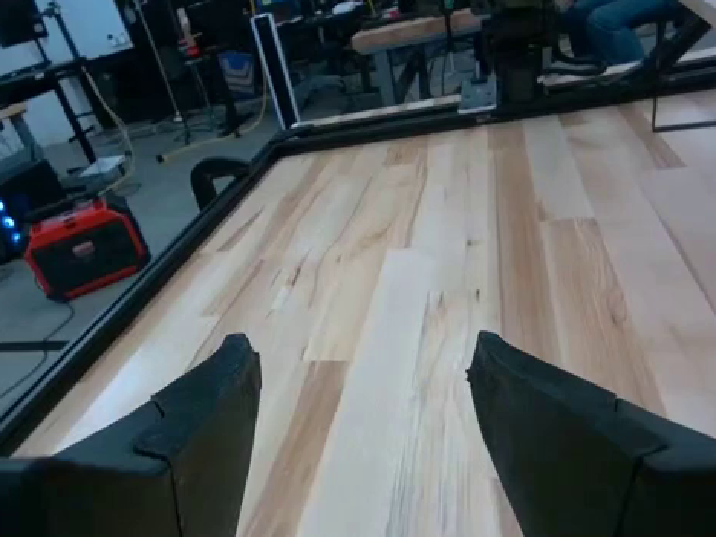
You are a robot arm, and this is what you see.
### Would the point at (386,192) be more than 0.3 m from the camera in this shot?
yes

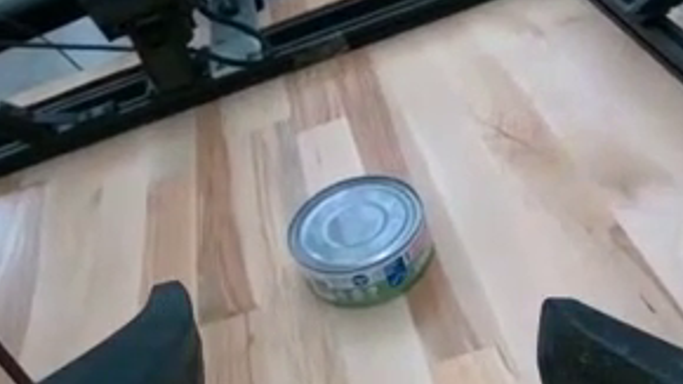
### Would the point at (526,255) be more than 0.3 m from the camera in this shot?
yes

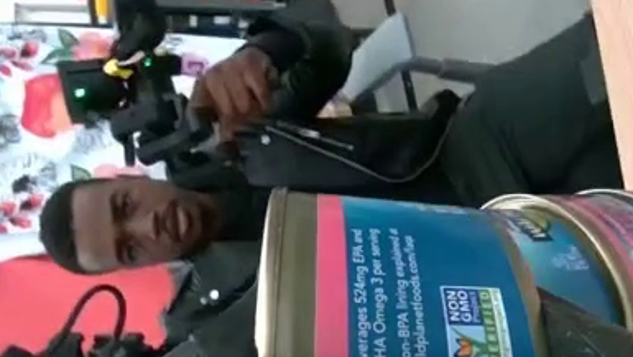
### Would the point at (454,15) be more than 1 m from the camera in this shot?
yes

